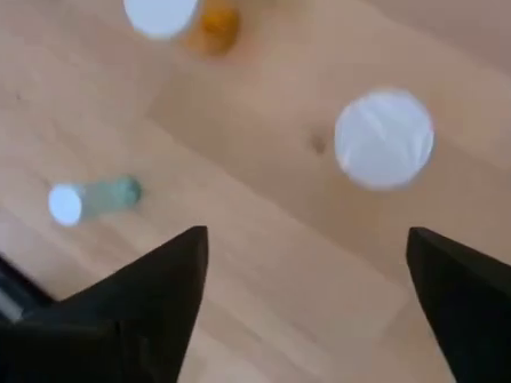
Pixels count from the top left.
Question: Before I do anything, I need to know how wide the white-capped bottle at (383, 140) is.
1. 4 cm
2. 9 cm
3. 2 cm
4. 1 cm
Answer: 1

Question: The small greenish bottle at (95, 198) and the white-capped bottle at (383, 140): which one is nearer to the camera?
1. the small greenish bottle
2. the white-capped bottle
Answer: 2

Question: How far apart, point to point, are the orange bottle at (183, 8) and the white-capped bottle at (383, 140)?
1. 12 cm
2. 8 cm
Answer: 1

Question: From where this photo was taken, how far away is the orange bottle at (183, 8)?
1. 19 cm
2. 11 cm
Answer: 1

